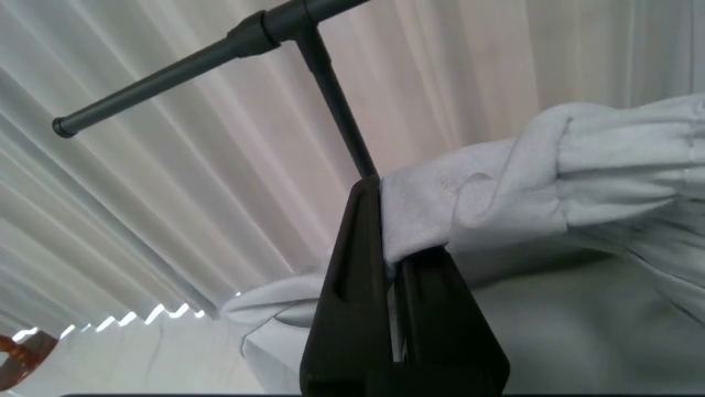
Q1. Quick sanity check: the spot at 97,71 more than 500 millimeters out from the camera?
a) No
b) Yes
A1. b

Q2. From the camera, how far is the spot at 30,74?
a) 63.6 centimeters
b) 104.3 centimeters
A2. b

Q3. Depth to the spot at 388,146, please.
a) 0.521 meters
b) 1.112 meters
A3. b

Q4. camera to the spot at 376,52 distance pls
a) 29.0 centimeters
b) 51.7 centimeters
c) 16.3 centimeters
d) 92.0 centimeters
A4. d

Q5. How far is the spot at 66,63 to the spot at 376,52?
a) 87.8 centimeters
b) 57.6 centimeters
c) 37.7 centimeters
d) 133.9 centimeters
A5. a

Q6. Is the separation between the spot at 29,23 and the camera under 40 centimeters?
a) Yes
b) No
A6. b

